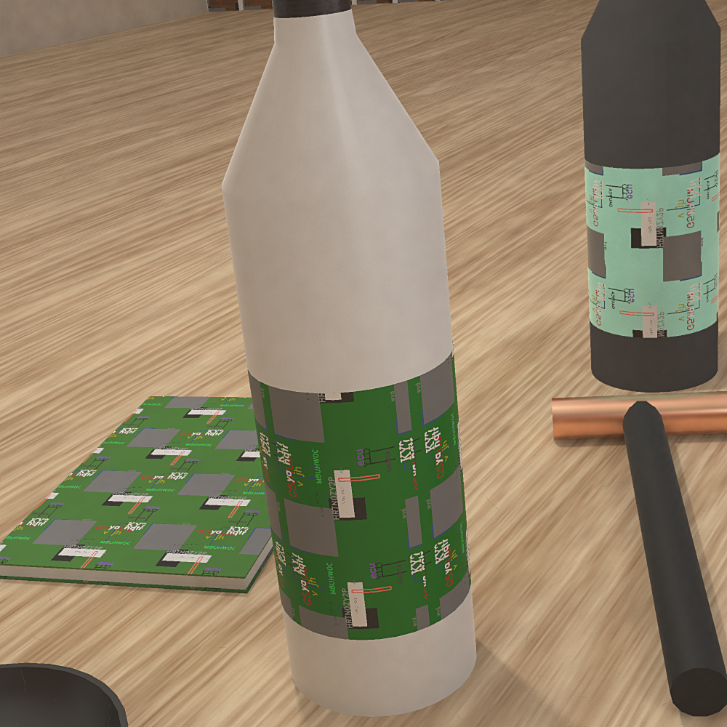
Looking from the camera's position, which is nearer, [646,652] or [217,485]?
[646,652]

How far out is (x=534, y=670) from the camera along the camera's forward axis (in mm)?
549

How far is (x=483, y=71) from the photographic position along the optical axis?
88.86 inches

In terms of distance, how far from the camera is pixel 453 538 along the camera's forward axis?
51.9 cm

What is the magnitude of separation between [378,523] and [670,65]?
0.40 meters

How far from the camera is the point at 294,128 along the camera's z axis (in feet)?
1.48

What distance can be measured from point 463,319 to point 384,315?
1.762 feet

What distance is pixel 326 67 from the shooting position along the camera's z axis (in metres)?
0.45

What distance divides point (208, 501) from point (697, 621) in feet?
1.00

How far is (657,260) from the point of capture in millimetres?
787

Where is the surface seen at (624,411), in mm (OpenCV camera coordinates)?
(162, 30, 748)

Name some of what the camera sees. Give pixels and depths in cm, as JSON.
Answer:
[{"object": "bottle", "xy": [352, 372], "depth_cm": 47.0}]

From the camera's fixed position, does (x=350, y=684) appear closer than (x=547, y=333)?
Yes

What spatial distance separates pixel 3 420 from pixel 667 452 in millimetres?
483

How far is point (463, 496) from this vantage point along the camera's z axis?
1.736 ft

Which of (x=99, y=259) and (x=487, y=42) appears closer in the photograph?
(x=99, y=259)

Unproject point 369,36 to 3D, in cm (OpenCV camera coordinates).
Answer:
(1.5, -80.7, 297.7)

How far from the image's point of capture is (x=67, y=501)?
73.3cm
